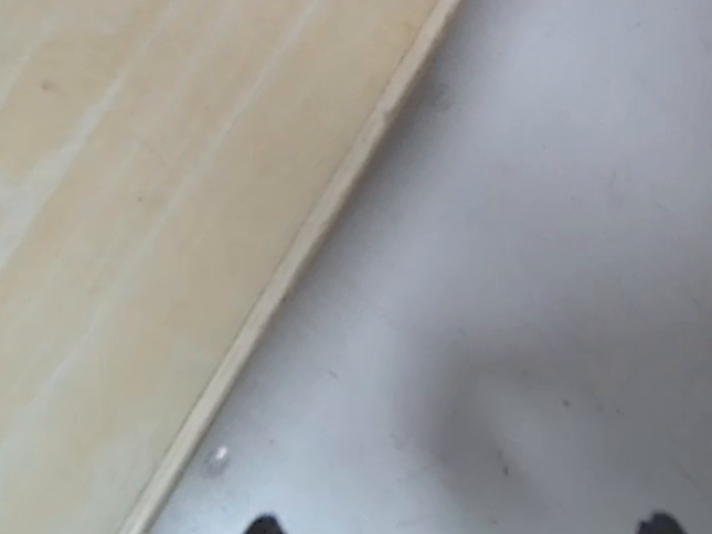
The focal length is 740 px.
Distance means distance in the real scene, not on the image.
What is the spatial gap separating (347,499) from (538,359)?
0.132ft

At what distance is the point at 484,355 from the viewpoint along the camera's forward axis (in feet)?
0.448

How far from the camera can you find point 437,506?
0.138 meters

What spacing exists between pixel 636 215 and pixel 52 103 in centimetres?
9.9

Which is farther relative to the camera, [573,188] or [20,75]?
[573,188]

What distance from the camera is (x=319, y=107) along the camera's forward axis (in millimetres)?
112

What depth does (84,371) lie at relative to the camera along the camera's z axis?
0.116 meters

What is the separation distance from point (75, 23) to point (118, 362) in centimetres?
4.6

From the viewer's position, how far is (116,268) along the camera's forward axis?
115 mm

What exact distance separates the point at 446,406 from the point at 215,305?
1.83 inches

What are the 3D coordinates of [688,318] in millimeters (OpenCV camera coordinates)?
(63, 9, 135)

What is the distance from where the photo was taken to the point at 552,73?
13.2 cm

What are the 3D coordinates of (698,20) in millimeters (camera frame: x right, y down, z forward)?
(66, -44, 131)

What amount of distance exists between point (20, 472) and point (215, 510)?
34mm

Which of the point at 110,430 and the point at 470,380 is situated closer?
the point at 110,430

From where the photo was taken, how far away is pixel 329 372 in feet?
0.450

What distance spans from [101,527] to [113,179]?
46 mm

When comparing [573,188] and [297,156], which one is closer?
[297,156]

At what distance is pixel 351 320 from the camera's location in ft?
0.447

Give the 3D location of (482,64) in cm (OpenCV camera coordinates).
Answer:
(2.4, -3.5, 13.3)

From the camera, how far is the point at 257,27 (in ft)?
0.366
